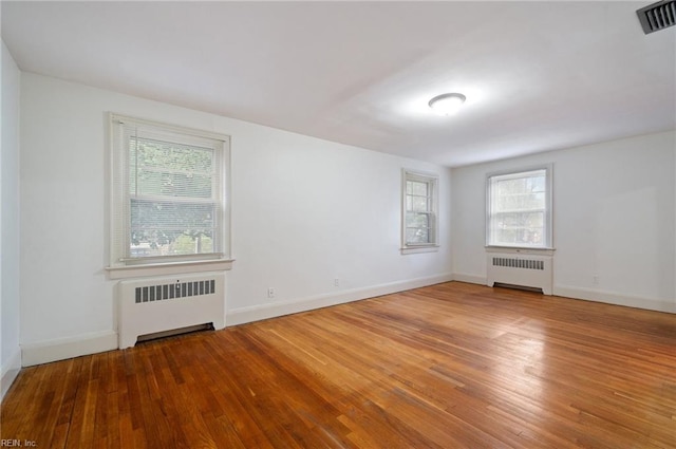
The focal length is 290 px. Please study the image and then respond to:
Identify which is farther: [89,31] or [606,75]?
[606,75]

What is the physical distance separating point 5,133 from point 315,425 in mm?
3082

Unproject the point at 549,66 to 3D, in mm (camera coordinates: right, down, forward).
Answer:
(1778, -1330, 2461)

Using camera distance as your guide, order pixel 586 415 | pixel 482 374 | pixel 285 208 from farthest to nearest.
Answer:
pixel 285 208 > pixel 482 374 > pixel 586 415

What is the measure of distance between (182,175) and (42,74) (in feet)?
4.52

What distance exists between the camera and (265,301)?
393cm

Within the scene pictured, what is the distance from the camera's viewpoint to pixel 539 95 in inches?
118

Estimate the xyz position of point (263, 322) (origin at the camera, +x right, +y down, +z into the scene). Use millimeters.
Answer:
(-954, 1259, 3756)

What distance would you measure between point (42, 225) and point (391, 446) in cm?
333

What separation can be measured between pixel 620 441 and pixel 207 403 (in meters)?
2.51

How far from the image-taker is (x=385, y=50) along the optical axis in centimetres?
226

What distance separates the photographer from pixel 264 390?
2182mm

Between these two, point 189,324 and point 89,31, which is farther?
point 189,324

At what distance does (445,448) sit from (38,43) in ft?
12.6

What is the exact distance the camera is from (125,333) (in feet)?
9.57

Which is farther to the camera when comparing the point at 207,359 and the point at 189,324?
the point at 189,324

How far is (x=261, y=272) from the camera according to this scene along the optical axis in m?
3.89

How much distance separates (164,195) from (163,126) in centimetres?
77

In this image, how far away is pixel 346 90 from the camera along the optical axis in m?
2.93

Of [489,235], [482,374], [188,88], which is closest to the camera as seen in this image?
[482,374]

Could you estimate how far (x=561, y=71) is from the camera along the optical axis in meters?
2.54

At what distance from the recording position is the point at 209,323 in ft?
11.4

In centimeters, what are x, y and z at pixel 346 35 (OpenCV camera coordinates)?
(6, -134, 208)
